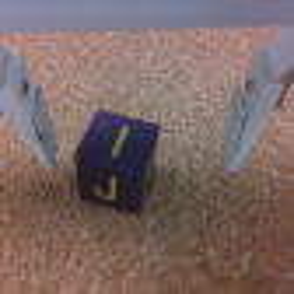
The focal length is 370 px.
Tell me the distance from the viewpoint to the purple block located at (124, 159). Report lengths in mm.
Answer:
162
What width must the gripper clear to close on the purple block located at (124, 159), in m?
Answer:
0.031
